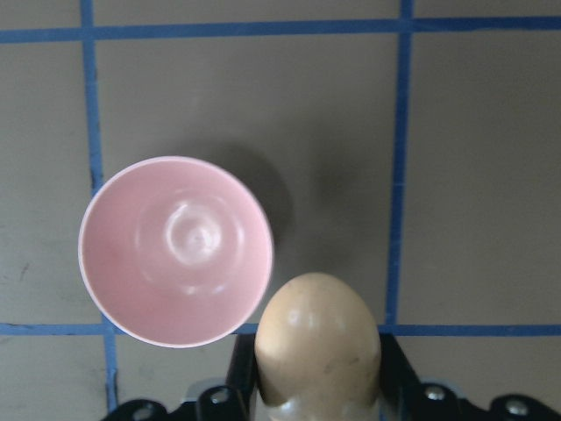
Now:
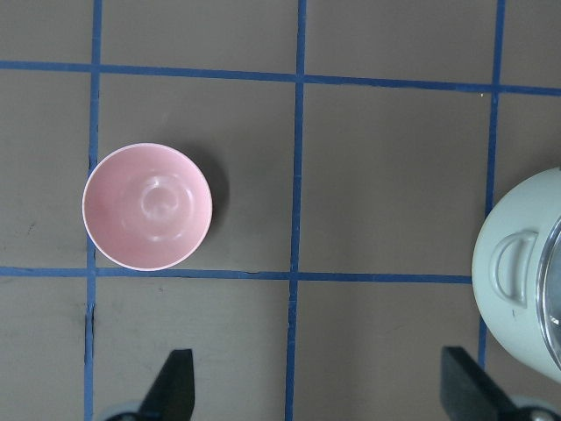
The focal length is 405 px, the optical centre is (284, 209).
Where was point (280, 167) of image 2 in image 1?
[371, 174]
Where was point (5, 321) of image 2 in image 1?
[5, 391]
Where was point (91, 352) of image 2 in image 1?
out of view
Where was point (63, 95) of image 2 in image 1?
[45, 78]
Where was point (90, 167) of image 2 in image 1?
[93, 187]
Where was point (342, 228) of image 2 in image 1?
[465, 261]
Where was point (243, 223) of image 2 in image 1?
[316, 257]
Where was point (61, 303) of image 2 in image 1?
[73, 368]
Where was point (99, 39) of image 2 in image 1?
out of view
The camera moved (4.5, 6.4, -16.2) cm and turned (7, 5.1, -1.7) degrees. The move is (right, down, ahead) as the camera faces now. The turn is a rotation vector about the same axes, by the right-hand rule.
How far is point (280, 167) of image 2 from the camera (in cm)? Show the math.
Same point in image 1: (371, 174)
Lens distortion: small
Without the rotation = (371, 174) rotated by (-7, -5.1, 1.7) degrees = (334, 226)
Disparity in y = 226 − 167 = 59 px
Pixels from centre = 226 − 209 = 17 px
Depth = (focal length × move down − pixels from centre × move ahead) / disparity = (405 × 6.4 − 17 × (-16.2)) / 59 = (2592 − (-275.4)) / 59 = 2867.4 / 59 = 48.6 cm
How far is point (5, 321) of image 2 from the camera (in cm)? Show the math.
Same point in image 1: (5, 391)
Lens distortion: small
Without the rotation = (5, 391) rotated by (-7, -5.1, 1.7) degrees = (-81, 460)
Disparity in y = 460 − 321 = 139 px
Pixels from centre = 460 − 209 = 251 px
Depth = (focal length × move down − pixels from centre × move ahead) / disparity = (405 × 6.4 − 251 × (-16.2)) / 139 = (2592 − (-4066.2)) / 139 = 6658.2 / 139 = 47.9 cm
